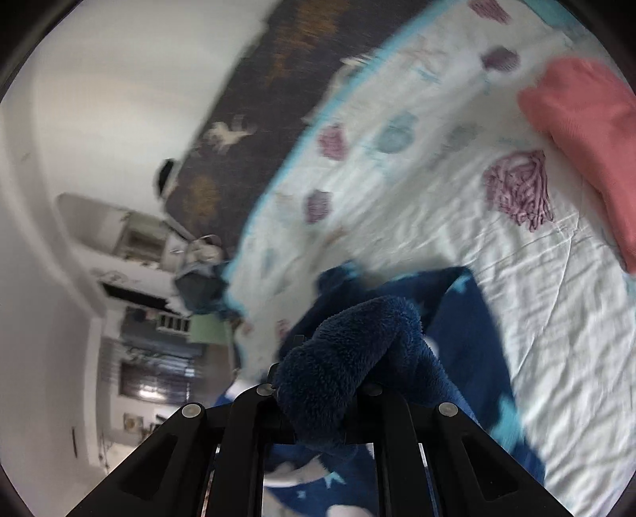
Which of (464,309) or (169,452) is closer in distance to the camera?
(169,452)

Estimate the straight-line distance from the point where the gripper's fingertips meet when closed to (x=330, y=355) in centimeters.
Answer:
5.0

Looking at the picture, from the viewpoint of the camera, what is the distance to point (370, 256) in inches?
14.08

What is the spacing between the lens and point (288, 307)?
0.634m

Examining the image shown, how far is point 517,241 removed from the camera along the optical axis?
0.173 metres

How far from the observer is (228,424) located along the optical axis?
6.0 cm

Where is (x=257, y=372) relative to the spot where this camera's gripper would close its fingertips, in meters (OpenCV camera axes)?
(-0.226, 0.312, 0.709)

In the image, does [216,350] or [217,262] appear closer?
[217,262]

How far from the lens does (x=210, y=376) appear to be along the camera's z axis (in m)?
3.246

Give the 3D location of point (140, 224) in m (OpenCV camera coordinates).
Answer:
(-2.663, -0.802, 2.894)

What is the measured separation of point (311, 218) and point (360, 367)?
58.1cm

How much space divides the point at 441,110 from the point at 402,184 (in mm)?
171

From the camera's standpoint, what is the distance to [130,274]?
2.327 m

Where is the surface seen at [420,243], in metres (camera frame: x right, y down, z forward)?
(0.127, -0.044, 0.285)

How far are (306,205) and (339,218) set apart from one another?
0.137 meters

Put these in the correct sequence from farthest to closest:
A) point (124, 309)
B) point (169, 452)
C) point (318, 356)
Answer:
point (124, 309) → point (318, 356) → point (169, 452)

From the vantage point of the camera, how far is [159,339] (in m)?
3.295

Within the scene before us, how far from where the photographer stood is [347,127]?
49.7 centimetres

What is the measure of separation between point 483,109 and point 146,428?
593.5 cm

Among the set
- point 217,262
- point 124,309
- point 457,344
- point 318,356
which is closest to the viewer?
point 318,356

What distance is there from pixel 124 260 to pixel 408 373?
3107 millimetres

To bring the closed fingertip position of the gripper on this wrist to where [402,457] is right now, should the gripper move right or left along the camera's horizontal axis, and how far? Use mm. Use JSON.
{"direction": "right", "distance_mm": 21}

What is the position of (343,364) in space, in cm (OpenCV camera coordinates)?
(0.8, 2.9, 7.9)

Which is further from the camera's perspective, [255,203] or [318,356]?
[255,203]

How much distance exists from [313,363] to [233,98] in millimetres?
1049

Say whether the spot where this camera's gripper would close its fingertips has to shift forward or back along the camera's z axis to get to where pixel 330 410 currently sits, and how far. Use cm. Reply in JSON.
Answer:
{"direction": "back", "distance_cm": 5.9}

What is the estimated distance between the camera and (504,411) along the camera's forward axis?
0.457 ft
